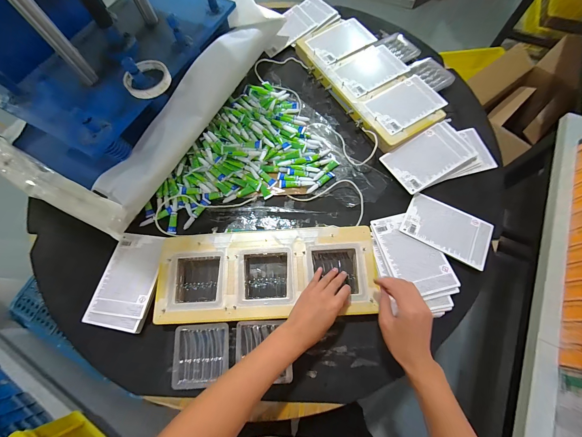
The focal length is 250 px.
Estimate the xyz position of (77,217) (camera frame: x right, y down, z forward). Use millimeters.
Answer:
(-431, -1, 499)

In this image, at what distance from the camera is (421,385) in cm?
32.3

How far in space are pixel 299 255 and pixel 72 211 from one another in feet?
1.543

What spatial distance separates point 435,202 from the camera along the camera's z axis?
55.0 centimetres

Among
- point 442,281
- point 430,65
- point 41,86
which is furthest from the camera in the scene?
point 430,65

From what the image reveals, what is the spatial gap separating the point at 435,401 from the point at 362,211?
13.51 inches

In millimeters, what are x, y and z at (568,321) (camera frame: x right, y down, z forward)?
(515, 191, 461)

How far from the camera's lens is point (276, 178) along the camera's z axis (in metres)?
0.584

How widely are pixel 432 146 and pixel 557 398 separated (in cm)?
51.2

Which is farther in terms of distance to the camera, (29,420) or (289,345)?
(29,420)

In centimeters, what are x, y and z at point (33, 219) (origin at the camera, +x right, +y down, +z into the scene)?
(-60.0, 0.2, 57.7)

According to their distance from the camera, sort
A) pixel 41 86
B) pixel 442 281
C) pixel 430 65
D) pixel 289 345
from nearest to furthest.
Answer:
pixel 289 345, pixel 442 281, pixel 41 86, pixel 430 65

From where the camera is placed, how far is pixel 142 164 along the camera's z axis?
0.532 meters

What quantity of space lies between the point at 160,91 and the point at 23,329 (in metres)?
0.904

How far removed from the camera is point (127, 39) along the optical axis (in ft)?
1.790

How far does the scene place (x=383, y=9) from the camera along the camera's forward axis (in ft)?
6.289

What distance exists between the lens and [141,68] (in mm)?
514

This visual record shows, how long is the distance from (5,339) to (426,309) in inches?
44.88

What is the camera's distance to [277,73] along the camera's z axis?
721 mm

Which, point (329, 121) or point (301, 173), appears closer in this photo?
point (301, 173)

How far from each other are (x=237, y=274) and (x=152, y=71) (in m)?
0.459

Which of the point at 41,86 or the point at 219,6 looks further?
the point at 219,6

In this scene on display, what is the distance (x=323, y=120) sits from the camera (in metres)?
0.644
